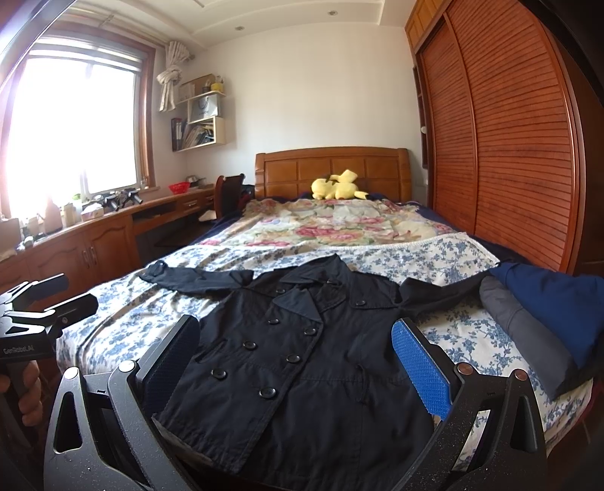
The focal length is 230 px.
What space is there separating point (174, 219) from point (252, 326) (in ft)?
4.895

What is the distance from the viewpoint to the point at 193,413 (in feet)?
0.820

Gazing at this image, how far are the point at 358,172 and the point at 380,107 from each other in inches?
27.85

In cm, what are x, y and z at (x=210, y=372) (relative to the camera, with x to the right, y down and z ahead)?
(-14.1, 20.1, 32.8)

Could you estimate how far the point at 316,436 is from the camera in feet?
0.730

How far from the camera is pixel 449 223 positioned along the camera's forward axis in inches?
50.24

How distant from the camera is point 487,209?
82.0cm

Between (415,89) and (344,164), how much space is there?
3.650 feet

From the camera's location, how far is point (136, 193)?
140.2 centimetres

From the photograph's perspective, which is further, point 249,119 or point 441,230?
point 249,119

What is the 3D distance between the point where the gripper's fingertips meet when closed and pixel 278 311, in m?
0.426

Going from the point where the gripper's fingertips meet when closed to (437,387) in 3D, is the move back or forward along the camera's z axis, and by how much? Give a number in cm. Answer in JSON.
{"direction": "back", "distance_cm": 6.9}

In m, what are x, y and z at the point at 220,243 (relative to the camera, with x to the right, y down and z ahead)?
(-0.385, -0.036, 1.158)

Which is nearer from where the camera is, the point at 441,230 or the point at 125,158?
the point at 441,230

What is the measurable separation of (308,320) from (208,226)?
143.1cm

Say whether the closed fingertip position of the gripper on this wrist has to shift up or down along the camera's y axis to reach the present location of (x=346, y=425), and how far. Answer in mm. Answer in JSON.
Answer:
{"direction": "down", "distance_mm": 186}

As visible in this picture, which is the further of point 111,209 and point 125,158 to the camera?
point 125,158

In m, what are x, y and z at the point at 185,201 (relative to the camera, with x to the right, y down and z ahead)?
(-0.928, -0.418, 1.790)

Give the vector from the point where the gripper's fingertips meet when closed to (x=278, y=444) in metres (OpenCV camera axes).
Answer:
(-0.022, 0.205, 0.085)

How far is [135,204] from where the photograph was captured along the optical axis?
1.374 meters

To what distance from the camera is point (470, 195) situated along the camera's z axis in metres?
0.981

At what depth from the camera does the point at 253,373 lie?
33.4cm

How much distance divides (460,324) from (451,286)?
0.446 ft

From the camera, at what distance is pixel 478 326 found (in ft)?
1.210

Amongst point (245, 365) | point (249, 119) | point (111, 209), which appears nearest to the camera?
point (245, 365)

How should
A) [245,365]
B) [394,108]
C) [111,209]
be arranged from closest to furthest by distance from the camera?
[245,365] < [111,209] < [394,108]

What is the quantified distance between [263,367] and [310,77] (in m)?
2.363
